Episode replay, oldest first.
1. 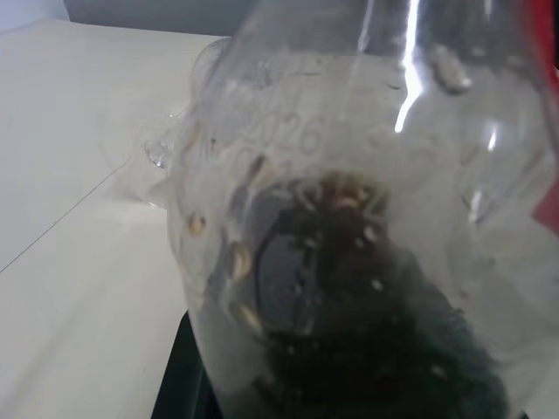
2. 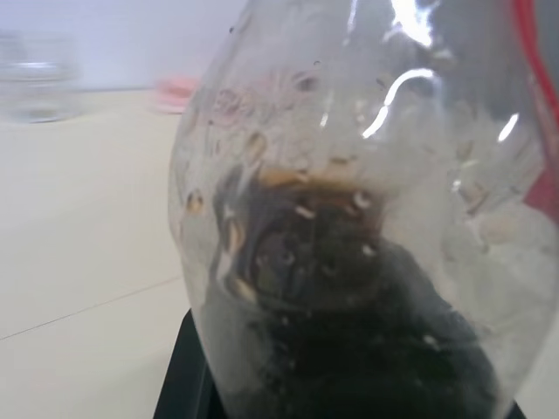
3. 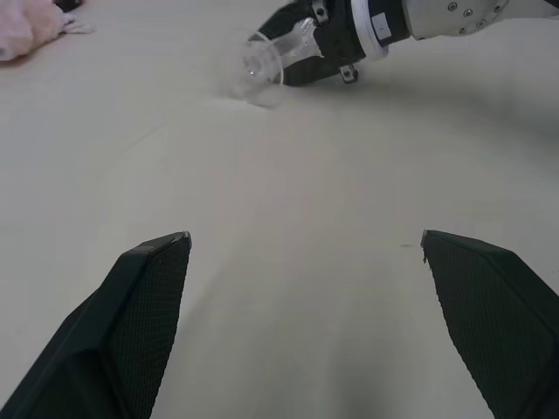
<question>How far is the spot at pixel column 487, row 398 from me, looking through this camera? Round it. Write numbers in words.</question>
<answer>three inches</answer>
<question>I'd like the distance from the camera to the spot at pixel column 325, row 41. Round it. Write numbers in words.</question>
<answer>eleven inches</answer>
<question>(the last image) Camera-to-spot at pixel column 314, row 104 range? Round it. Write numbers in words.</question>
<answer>thirteen inches</answer>
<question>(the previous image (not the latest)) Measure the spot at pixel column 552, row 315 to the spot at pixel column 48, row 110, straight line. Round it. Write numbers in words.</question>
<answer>twenty inches</answer>
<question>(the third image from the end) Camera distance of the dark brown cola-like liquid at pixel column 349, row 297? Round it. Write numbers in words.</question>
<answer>four inches</answer>
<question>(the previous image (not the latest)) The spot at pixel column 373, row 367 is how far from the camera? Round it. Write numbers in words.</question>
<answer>three inches</answer>
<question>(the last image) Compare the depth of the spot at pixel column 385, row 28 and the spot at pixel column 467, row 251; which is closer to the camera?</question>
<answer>the spot at pixel column 467, row 251</answer>
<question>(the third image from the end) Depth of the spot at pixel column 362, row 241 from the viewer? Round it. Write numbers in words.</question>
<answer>five inches</answer>
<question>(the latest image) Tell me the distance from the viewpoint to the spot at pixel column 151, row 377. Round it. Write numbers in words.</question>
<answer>three inches</answer>
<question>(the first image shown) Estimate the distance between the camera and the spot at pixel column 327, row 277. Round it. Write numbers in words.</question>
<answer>four inches</answer>
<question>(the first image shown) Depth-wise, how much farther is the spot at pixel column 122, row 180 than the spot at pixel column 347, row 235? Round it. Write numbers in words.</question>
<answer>four inches</answer>
